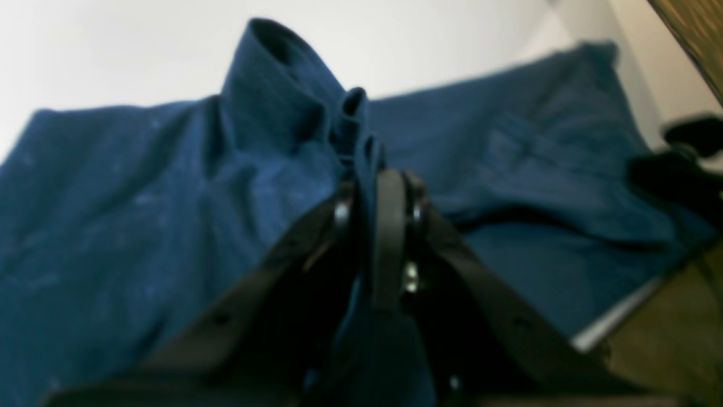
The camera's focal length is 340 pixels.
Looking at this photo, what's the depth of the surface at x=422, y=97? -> 8.5 in.
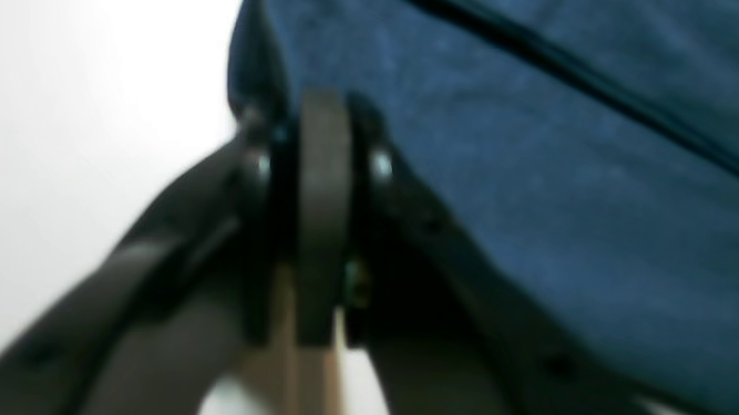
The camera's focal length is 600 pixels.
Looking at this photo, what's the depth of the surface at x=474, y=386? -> 2.8 in.
